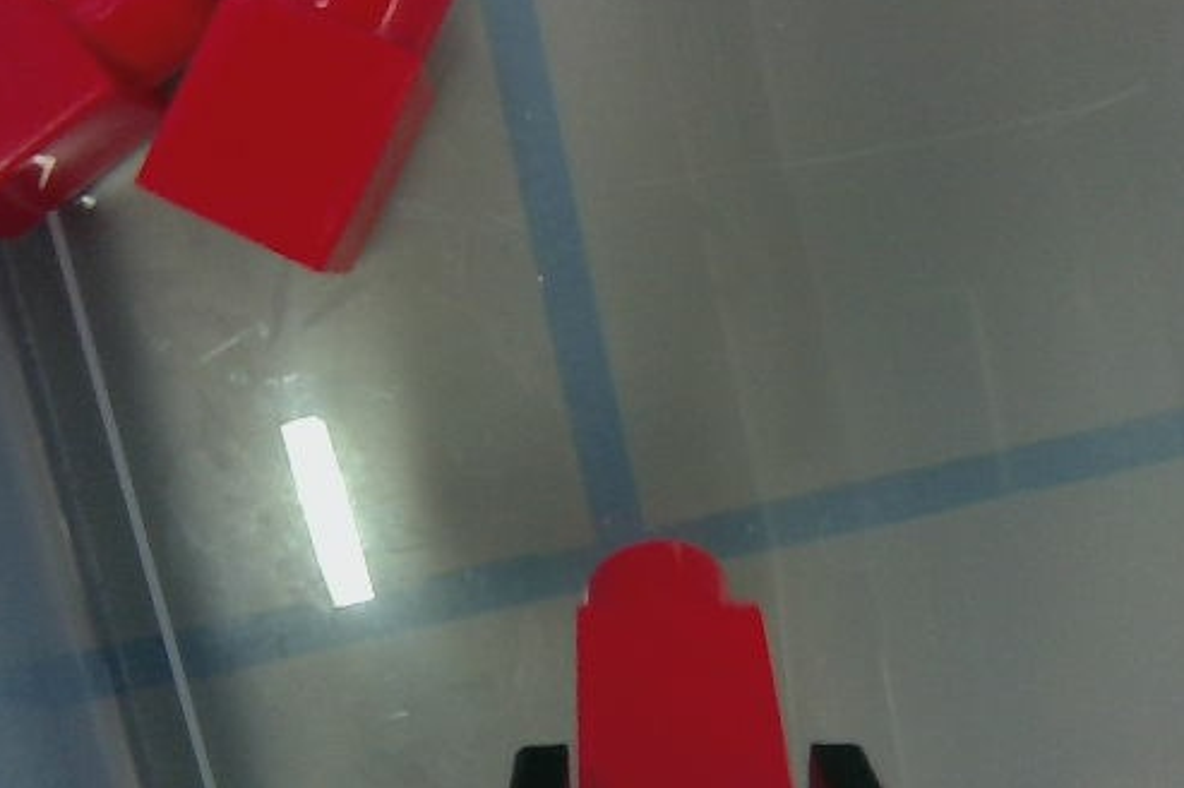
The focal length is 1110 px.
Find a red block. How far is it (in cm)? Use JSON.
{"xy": [683, 750], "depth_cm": 16.2}
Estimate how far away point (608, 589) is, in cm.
21.0
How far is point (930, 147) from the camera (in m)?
0.21
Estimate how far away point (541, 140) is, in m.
0.21
